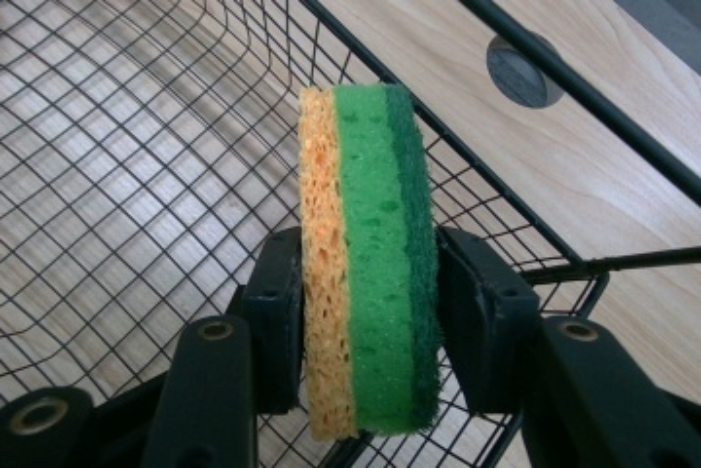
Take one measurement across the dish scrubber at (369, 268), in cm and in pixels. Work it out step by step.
True size ≈ 6.9 cm
Edges: (364, 87), (375, 432)
Apparent size = √((375 − 364)² + (432 − 87)²) = 345 px
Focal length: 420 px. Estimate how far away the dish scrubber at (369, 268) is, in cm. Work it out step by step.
Distance from the camera = focal length × true size / apparent size = 420 × 6.9 / 345 = 8.4 cm
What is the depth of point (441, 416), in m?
0.177
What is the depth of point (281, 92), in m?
0.196
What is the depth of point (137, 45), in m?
0.188
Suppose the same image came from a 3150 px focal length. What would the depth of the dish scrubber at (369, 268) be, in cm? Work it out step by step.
Distance from the camera = focal length × true size / apparent size = 3150 × 6.9 / 345 = 63.0 cm
